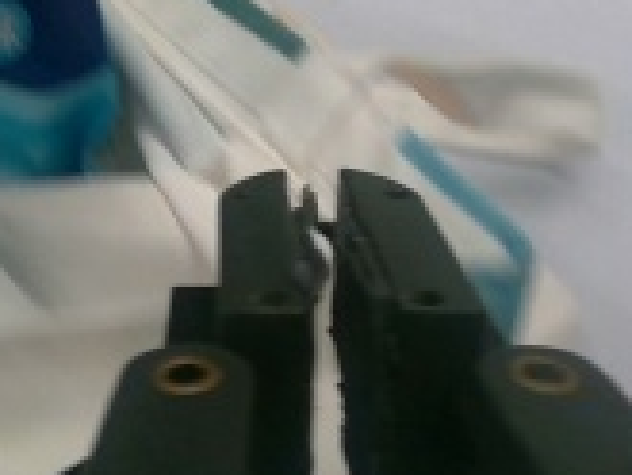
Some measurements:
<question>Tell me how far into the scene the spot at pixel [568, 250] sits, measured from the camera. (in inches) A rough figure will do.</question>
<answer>about 11in</answer>
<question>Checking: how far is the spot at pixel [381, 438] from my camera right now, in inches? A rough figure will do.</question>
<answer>about 3in</answer>
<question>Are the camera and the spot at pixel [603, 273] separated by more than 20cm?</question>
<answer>yes</answer>
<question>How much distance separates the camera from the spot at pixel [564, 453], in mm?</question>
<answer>about 65mm</answer>
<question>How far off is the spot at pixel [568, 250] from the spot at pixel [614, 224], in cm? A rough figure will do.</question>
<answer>about 2cm</answer>
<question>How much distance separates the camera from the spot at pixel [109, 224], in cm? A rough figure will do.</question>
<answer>about 22cm</answer>
